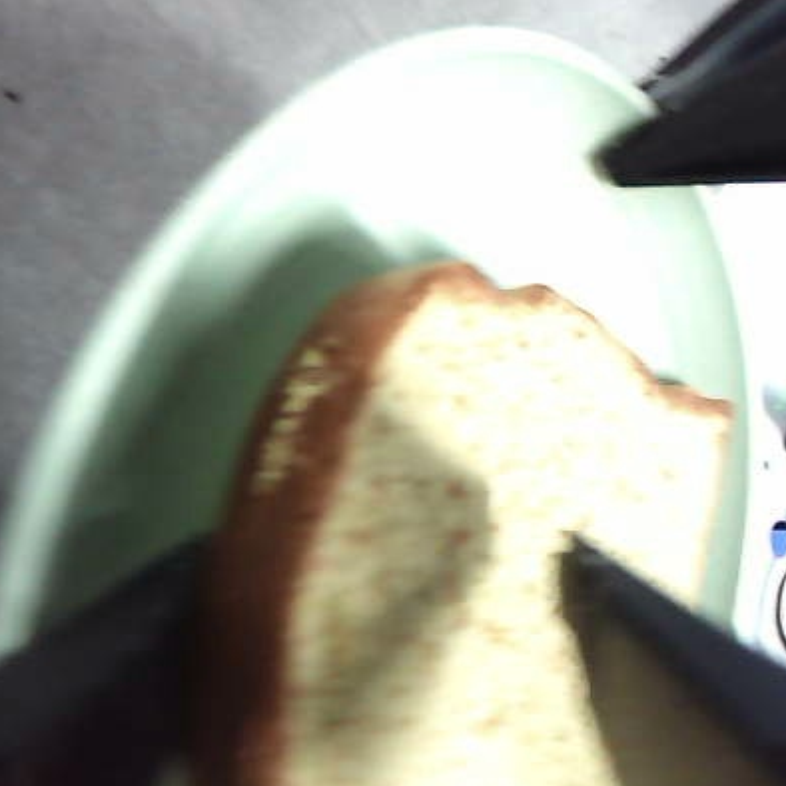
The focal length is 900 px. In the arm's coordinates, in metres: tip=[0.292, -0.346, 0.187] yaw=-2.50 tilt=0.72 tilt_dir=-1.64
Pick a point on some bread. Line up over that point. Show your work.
Bread: at (392, 697)
Going straight down, the gripper lands at: (385, 563)
Gap right in the picture ≈ -0.005 m
Gap up in the picture ≈ -0.016 m
Picture right, in the arm's axes = (cos(yaw), sin(yaw)) = (cos(-2.50), sin(-2.50)) = (-0.801, -0.598)
Picture up, in the arm's axes = (-sin(yaw), cos(yaw)) = (0.598, -0.801)
Move = gap right * picture right + gap up * picture up = -0.005 * (-0.801, -0.598) + (-0.016) * (0.598, -0.801) = (-0.006, 0.016) m
Target = tip + move = (0.292, -0.346) + (-0.006, 0.016) = (0.286, -0.330) m
Length of the move = sqrt((-0.006)^2 + 0.016^2) = 0.017 m
Lined up already (within 0.02 m)? 0.017 < 0.02, so yes
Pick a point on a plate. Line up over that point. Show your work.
Plate: at (447, 144)
Going straight down, the gripper lands at: (385, 563)
Gap right in the picture ≈ 0.020 m
Gap up in the picture ≈ 0.074 m
Picture right, in the arm's axes = (cos(yaw), sin(yaw)) = (cos(-2.50), sin(-2.50)) = (-0.801, -0.598)
Picture up, in the arm's axes = (-sin(yaw), cos(yaw)) = (0.598, -0.801)
Move = gap right * picture right + gap up * picture up = 0.020 * (-0.801, -0.598) + 0.074 * (0.598, -0.801) = (0.028, -0.071) m
Target = tip + move = (0.292, -0.346) + (0.028, -0.071) = (0.320, -0.417) m
Length of the move = sqrt(0.028^2 + (-0.071)^2) = 0.076 m
Lined up already (within 0.02 m)? 0.076 >= 0.02, so no
